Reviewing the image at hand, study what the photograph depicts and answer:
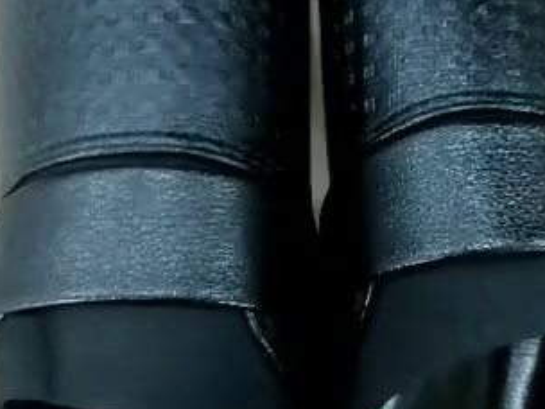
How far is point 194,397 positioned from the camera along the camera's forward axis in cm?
10.1

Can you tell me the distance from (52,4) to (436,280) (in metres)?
0.088

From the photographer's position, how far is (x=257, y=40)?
12.1cm

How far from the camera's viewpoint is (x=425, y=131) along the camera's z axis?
0.110 meters

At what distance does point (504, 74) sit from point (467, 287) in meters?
0.038

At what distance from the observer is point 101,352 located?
4.04 inches

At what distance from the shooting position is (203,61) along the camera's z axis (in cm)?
11.5

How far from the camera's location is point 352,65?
12.2 centimetres

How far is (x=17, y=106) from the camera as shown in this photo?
0.121 meters

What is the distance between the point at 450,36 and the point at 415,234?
0.119 ft

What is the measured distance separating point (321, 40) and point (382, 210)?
4.3 centimetres

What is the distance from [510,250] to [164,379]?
0.060 m

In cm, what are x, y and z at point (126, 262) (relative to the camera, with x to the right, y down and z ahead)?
(-2.4, 1.0, 10.6)

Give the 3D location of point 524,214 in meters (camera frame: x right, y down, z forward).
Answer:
(0.041, 0.002, 0.101)

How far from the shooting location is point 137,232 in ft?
0.355

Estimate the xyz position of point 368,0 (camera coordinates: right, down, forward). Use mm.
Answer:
(18, -39, 120)

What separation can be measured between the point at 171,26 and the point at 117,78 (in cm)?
1.3

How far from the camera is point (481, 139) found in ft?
0.349
